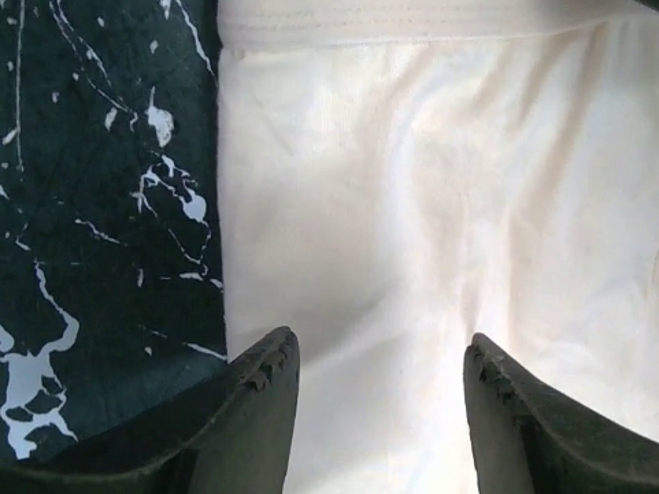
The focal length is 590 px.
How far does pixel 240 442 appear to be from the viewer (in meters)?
0.09

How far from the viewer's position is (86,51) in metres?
0.14

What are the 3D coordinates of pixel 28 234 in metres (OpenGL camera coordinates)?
(-0.072, 0.003, -0.149)

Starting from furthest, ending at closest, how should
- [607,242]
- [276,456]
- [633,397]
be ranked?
[633,397] → [607,242] → [276,456]

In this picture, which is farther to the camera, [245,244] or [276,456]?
[245,244]

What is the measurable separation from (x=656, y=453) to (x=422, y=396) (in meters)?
0.12

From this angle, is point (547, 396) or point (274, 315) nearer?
point (547, 396)

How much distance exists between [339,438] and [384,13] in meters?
0.12

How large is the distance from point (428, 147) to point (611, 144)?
63 millimetres

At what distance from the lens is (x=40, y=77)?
0.14 m

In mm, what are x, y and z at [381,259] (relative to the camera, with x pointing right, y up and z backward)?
(15, -4, -168)

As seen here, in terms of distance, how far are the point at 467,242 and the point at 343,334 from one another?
4.7 centimetres

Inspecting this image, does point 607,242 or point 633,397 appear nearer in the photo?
point 607,242

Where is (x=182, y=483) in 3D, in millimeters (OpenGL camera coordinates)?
(-16, -27, -67)

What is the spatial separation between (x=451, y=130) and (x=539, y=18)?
0.04 metres

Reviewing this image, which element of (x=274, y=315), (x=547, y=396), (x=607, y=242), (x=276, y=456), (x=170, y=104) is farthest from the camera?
(x=607, y=242)

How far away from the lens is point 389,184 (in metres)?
0.16

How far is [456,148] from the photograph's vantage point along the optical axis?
6.56 inches

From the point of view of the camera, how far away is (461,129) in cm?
16.5

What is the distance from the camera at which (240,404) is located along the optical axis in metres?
0.10

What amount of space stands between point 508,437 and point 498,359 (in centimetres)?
2.7

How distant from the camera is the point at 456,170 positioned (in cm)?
16.9

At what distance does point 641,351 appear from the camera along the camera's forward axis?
21.0 cm
